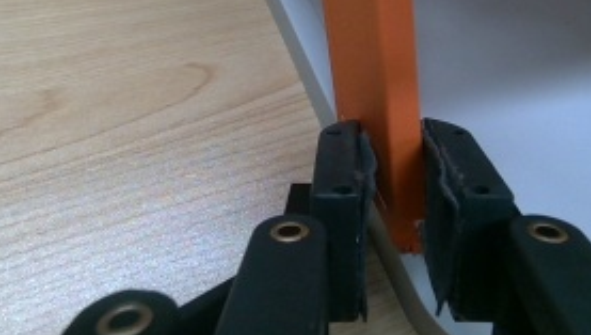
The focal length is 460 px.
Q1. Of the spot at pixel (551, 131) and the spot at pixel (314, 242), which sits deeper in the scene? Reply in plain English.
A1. The spot at pixel (551, 131) is farther.

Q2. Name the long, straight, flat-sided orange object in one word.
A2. Bar

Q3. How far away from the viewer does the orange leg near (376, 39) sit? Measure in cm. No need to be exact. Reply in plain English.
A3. About 7 cm.

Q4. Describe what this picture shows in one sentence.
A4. A black two-fingered gripper is around an orange bar, with a pale wood-grain surface on the left and a smooth white surface on the right.

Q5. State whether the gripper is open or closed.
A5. The gripper is closed around the orange bar.

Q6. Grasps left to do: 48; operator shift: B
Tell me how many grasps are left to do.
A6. There are 48 grasps left to do.

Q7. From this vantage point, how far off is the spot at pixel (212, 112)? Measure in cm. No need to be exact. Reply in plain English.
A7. 13 cm, roughly.

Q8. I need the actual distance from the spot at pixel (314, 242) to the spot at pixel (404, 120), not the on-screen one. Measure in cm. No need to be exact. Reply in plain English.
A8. ~3 cm

